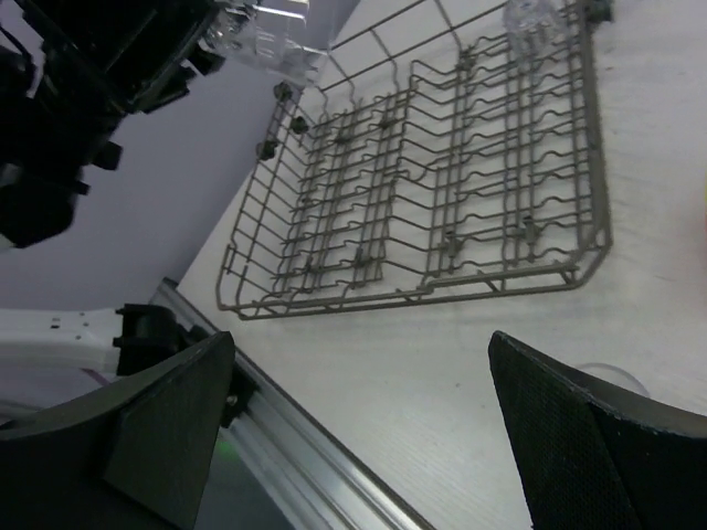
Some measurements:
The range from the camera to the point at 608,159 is 41.4 centimetres.
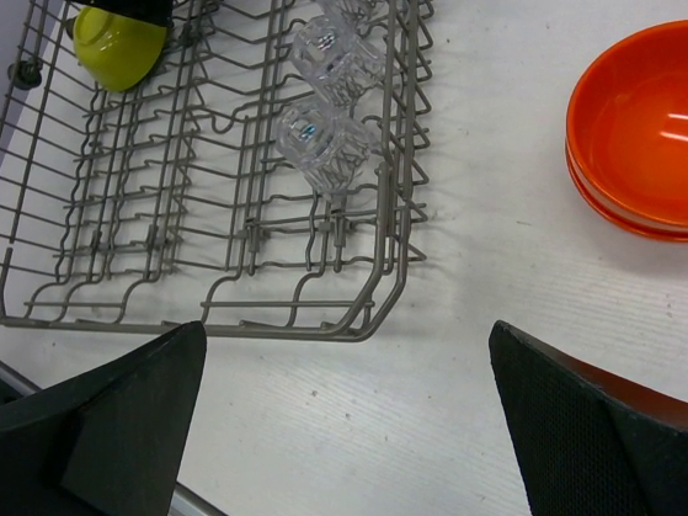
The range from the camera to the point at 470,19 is 37.0 centimetres.
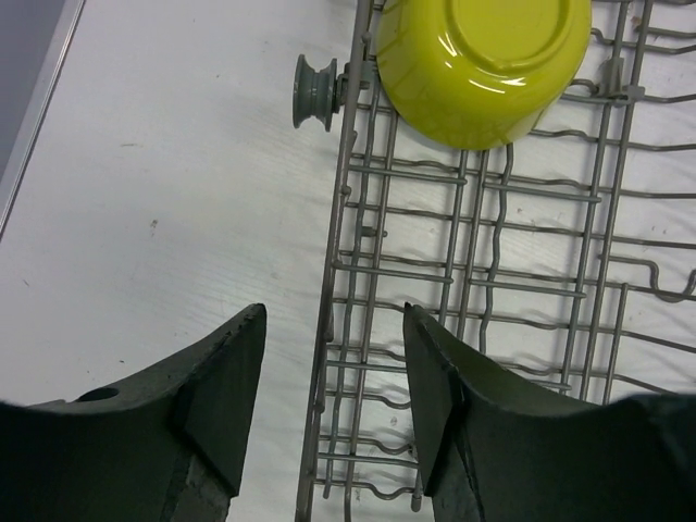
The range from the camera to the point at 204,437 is 8.8 centimetres.
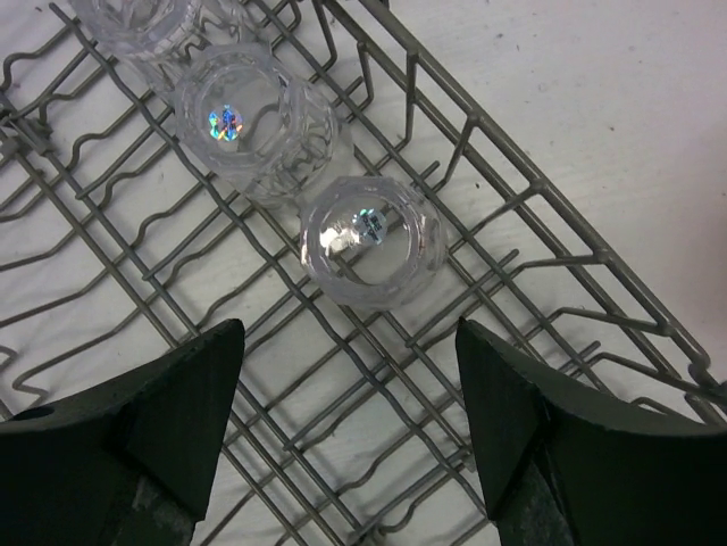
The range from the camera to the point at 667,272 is 21.9 centimetres.
